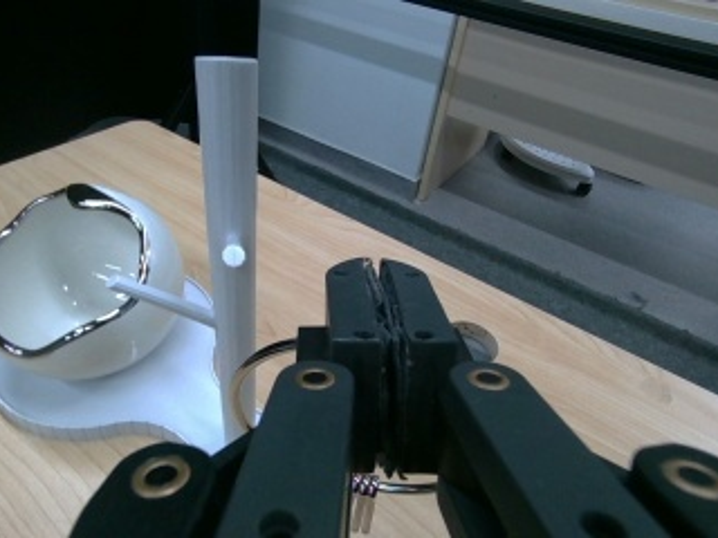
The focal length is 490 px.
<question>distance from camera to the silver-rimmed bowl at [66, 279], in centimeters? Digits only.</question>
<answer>36.0</answer>
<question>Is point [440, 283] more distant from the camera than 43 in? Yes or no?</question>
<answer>no</answer>
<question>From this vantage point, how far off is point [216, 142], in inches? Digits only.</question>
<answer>6.4</answer>
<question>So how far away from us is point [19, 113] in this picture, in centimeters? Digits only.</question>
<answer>120.4</answer>
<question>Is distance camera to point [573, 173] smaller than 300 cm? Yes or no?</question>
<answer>yes</answer>
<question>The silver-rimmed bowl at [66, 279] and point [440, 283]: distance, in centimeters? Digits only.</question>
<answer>33.2</answer>
